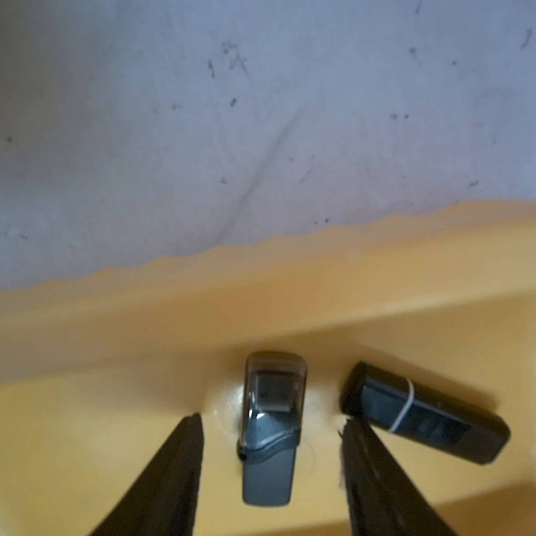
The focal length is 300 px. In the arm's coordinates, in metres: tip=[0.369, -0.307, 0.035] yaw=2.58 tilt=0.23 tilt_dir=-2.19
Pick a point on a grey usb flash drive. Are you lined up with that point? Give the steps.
Grey usb flash drive: pixel (268, 445)
Where the gripper would land: (277, 432)
Gap right in the picture ≈ -0.003 m
Gap up in the picture ≈ -0.005 m
Picture right, in the arm's axes = (cos(yaw), sin(yaw)) = (cos(2.58), sin(2.58)) = (-0.846, 0.533)
Picture up, in the arm's axes = (-sin(yaw), cos(yaw)) = (-0.533, -0.846)
Move = gap right × picture right + gap up × picture up = -0.003 × (-0.846, 0.533) + (-0.005) × (-0.533, -0.846) = (0.005, 0.003) m
New position = tip + move = (0.369, -0.307) + (0.005, 0.003) = (0.374, -0.304) m
Distance to move = √(0.005² + 0.003²) = 0.006 m
Lined up (within 0.02 m)? 0.006 < 0.02, so yes
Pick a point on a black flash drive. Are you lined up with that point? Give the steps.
Black flash drive: pixel (426, 417)
Where the gripper would land: (277, 432)
Gap right in the picture ≈ 0.048 m
Gap up in the picture ≈ 0.005 m
Picture right, in the arm's axes = (cos(yaw), sin(yaw)) = (cos(2.58), sin(2.58)) = (-0.846, 0.533)
Picture up, in the arm's axes = (-sin(yaw), cos(yaw)) = (-0.533, -0.846)
Move = gap right × picture right + gap up × picture up = 0.048 × (-0.846, 0.533) + 0.005 × (-0.533, -0.846) = (-0.043, 0.021) m
New position = tip + move = (0.369, -0.307) + (-0.043, 0.021) = (0.326, -0.286) m
Distance to move = √((-0.043)² + 0.021²) = 0.048 m
Lined up (within 0.02 m)? 0.048 ≥ 0.02, so no
